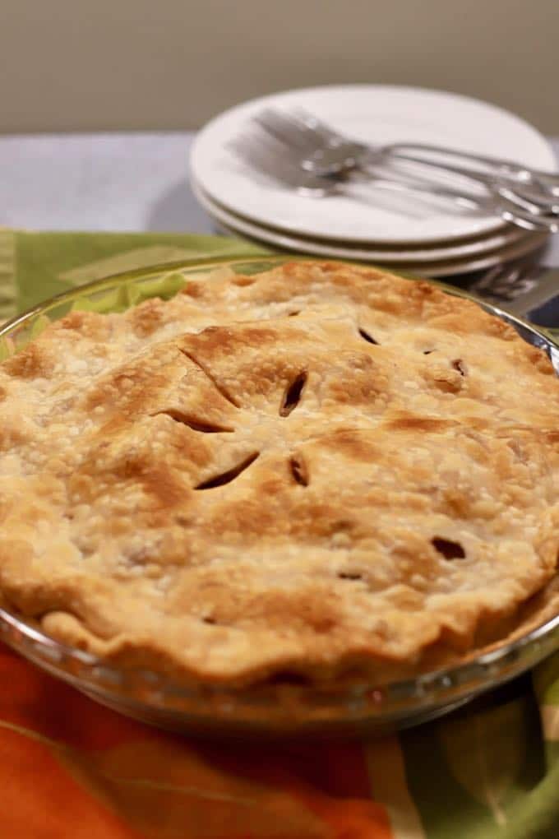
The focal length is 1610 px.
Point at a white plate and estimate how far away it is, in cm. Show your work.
Pixel: (364, 252)
Opposite edges: (204, 207), (541, 245)
Size in the image = sqrt((541 - 204)^2 + (245 - 207)^2) = 339 px
Physical size ≈ 17.7 cm
Depth = focal length * physical size / size in the image = 1610 * 17.7 / 339 = 84.1 cm
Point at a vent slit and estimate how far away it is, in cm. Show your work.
Pixel: (196, 423)
Opposite edges: (159, 412), (233, 430)
Size in the image = sqrt((233 - 159)^2 + (430 - 412)^2) = 76 px
Physical size ≈ 3.0 cm
Depth = focal length * physical size / size in the image = 1610 * 3.0 / 76 = 63.6 cm
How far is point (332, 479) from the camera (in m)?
0.608
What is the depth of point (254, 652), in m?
0.557
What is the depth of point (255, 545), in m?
0.592
